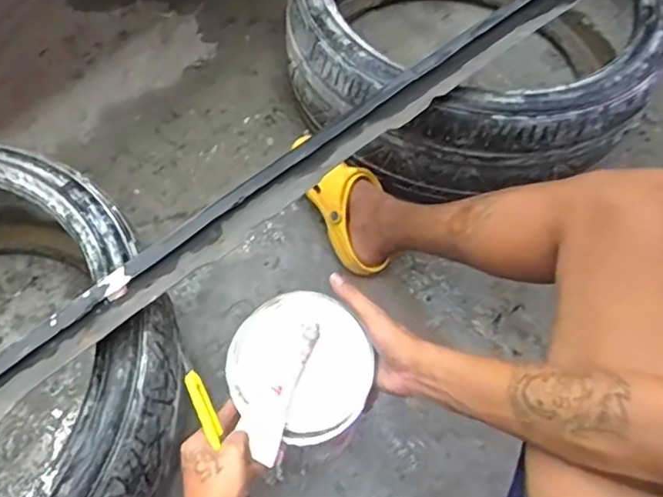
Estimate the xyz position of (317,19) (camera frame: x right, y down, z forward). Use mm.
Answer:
(-23, -363, 884)

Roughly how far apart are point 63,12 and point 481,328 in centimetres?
109.2

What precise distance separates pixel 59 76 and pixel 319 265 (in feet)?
2.18

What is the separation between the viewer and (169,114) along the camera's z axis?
3.528ft

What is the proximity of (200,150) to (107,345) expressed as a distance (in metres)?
0.52

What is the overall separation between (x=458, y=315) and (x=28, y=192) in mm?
656

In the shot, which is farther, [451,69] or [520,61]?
[520,61]

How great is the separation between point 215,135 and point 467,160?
46.4cm

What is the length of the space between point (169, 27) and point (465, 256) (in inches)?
33.89

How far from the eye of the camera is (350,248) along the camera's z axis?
91.7 centimetres

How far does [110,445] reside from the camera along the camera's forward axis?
57.2 centimetres

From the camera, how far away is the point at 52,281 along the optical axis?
90.2 centimetres

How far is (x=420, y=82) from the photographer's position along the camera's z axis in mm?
814

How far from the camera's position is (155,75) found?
3.711 ft

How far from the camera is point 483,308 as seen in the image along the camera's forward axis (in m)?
0.95

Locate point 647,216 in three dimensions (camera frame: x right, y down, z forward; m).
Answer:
(0.273, -0.031, 0.543)

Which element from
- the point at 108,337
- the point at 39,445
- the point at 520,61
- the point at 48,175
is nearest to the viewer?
the point at 108,337

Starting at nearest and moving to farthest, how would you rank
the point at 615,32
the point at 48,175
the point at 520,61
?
the point at 48,175, the point at 615,32, the point at 520,61

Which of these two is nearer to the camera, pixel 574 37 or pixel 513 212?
pixel 513 212

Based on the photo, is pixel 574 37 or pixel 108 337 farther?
pixel 574 37

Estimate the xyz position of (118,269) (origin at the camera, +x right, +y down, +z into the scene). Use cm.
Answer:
(-24.2, 2.3, 63.7)

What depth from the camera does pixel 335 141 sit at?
0.75m

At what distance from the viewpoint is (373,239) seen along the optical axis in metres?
0.89
